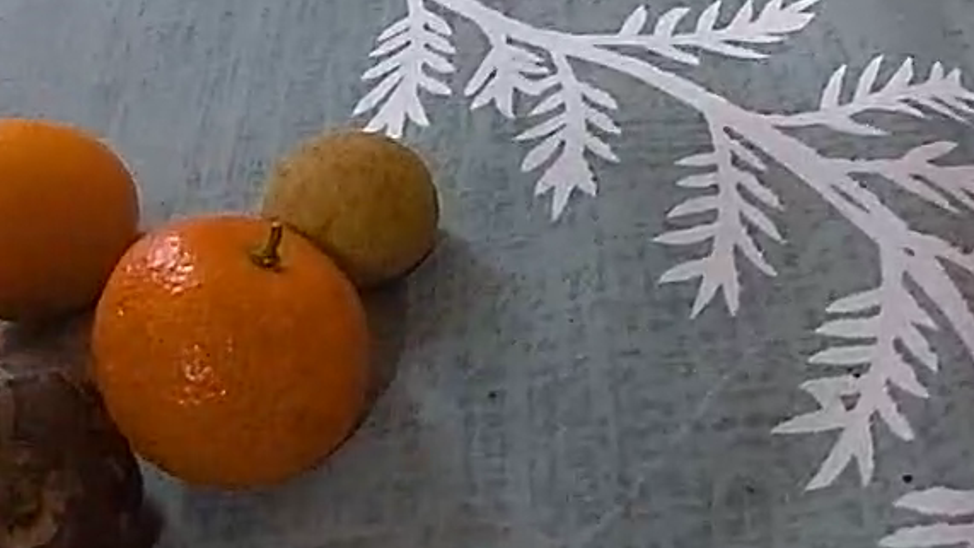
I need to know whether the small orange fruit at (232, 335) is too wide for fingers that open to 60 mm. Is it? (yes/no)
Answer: no
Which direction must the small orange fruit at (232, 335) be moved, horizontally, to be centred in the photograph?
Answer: right
